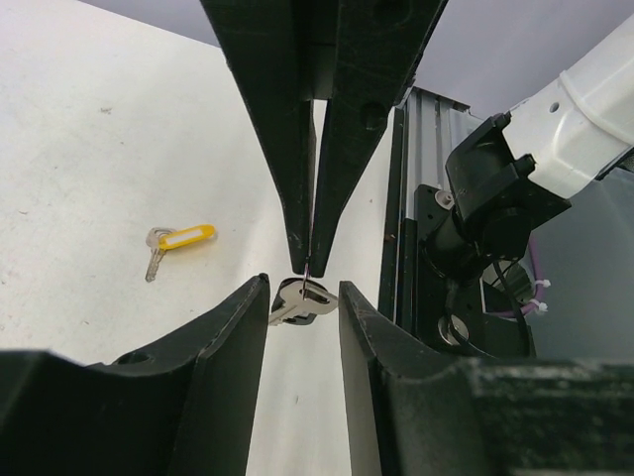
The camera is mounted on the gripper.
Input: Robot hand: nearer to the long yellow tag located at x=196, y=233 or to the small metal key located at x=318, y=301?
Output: The small metal key
